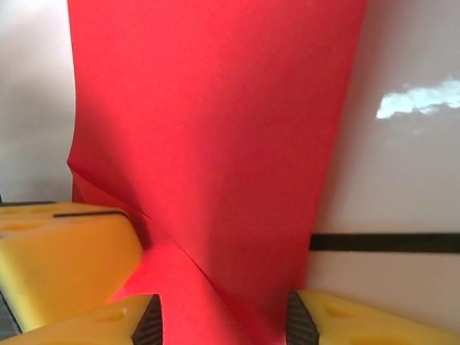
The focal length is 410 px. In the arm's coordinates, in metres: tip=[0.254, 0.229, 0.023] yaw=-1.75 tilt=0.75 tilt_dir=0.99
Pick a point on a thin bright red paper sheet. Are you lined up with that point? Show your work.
Thin bright red paper sheet: pixel (217, 17)
Going straight down, the gripper lands at: (253, 294)
Error right in the image: about -0.008 m
Error up in the image: about 0.067 m
Image right, in the arm's axes = (cos(yaw), sin(yaw)) = (cos(-1.75), sin(-1.75)) = (-0.178, -0.984)
Image up, in the arm's axes = (-sin(yaw), cos(yaw)) = (0.984, -0.178)
Move = error right * image right + error up * image up = -0.008 * (-0.178, -0.984) + 0.067 * (0.984, -0.178) = (0.067, -0.004) m
Target = tip + move = (0.254, 0.229) + (0.067, -0.004) = (0.321, 0.225) m
Length of the move = sqrt(0.067^2 + (-0.004)^2) = 0.067 m
Lined up (within 0.02 m)? 0.067 >= 0.02, so no
